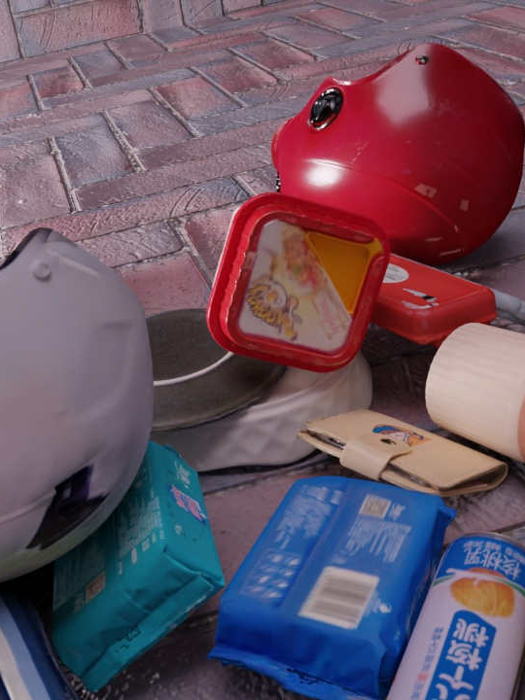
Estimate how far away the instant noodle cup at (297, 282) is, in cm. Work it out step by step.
Edges: (319, 203), (271, 362)
Real size ≈ 12.3 cm
Apparent size = √((319 - 271)² + (362 - 203)²) = 166 px
Focal length ≈ 890 px
Distance = focal length · real size / apparent size = 890 · 12.3 / 166 = 65.9 cm
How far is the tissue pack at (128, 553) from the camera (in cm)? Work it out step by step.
Edges: (50, 637), (203, 494)
Real size ≈ 12.0 cm
Apparent size = √((203 - 50)² + (637 - 494)²) = 209 px
Distance = focal length · real size / apparent size = 890 · 12.0 / 209 = 51.1 cm
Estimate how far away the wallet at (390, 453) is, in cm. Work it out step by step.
Edges: (309, 421), (490, 489)
Real size ≈ 12.8 cm
Apparent size = √((490 - 309)² + (489 - 421)²) = 193 px
Distance = focal length · real size / apparent size = 890 · 12.8 / 193 = 59.0 cm
